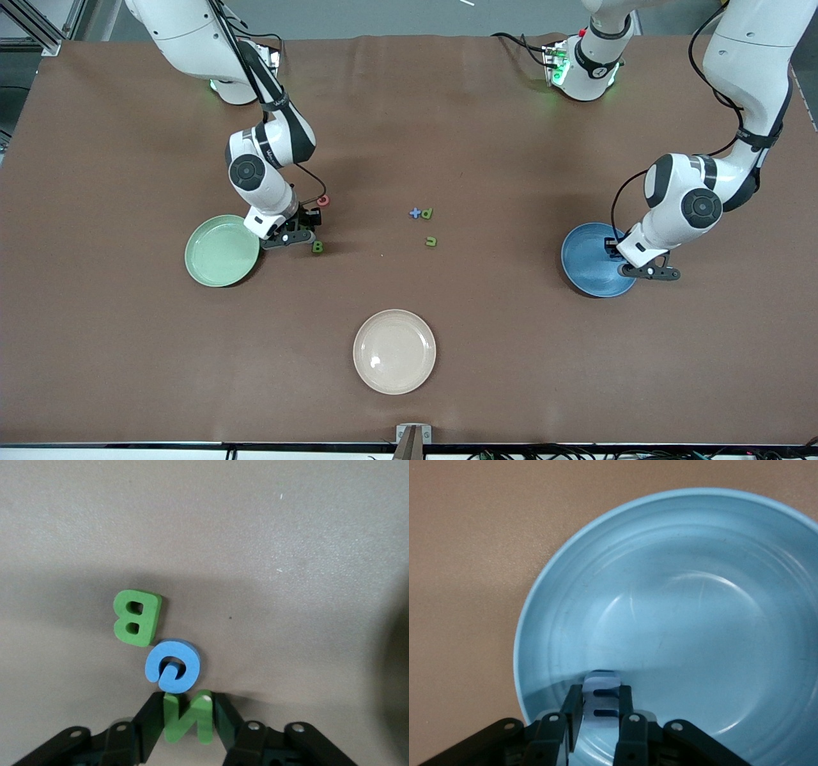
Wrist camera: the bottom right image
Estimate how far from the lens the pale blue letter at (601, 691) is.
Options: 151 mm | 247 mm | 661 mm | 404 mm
151 mm
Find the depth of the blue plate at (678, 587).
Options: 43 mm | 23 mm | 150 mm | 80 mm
150 mm
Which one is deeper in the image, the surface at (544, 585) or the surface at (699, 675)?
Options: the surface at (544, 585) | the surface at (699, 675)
the surface at (699, 675)
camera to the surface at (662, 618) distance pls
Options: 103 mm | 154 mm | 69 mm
154 mm
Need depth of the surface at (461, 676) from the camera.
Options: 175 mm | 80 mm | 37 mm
175 mm
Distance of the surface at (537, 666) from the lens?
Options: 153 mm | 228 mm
153 mm
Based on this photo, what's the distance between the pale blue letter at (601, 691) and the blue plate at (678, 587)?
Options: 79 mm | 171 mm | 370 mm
79 mm
